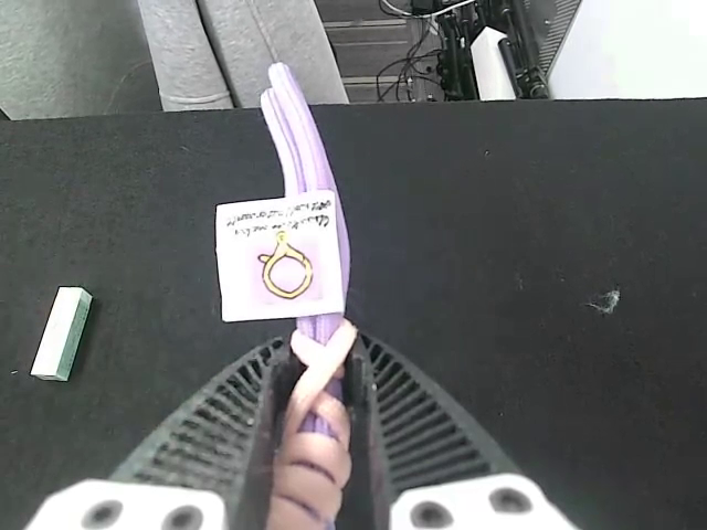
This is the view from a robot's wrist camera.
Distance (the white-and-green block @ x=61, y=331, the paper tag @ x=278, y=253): 270 mm.
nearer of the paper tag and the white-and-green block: The paper tag.
